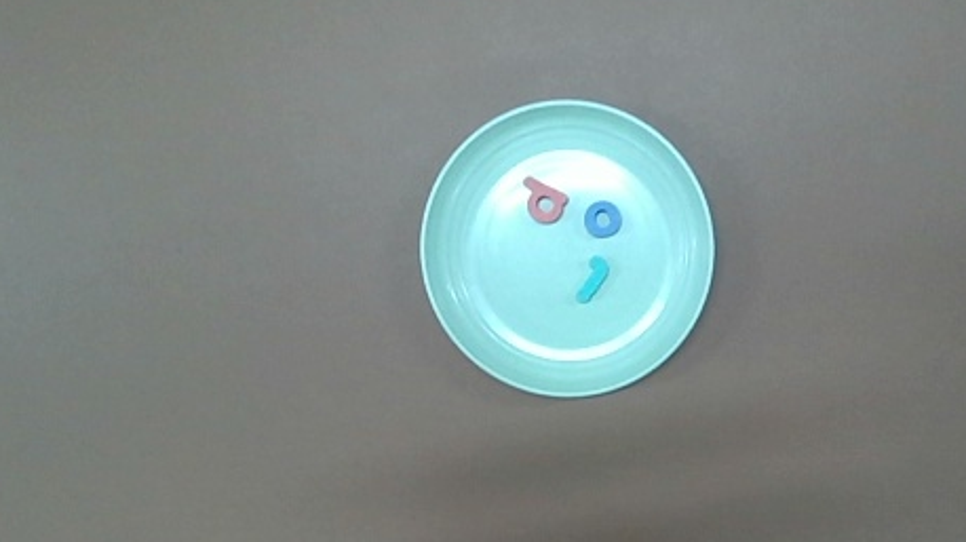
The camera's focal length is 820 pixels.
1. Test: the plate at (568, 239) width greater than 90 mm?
yes
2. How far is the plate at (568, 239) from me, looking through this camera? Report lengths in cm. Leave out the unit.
56.6
